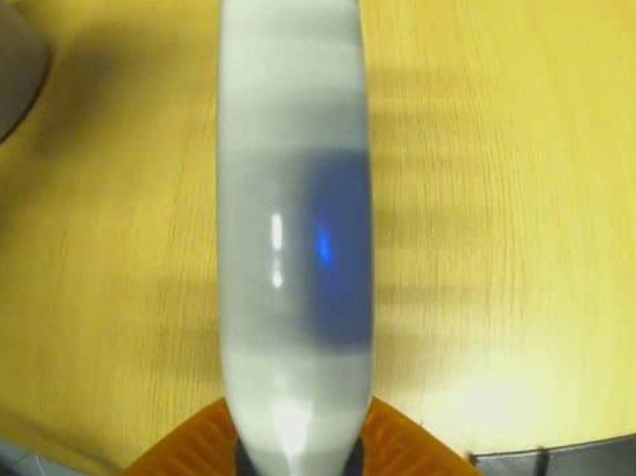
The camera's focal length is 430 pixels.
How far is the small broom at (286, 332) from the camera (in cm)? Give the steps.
Real span ≈ 3.6 cm
Edge pixels: (220, 332), (372, 332)
Span in pixels = 372 − 220 = 152 px
Distance from the camera = focal length × real span / span in pixels = 430 × 3.6 / 152 = 10.2 cm
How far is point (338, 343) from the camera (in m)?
0.094
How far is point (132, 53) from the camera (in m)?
0.346
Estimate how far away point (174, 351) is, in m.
0.284
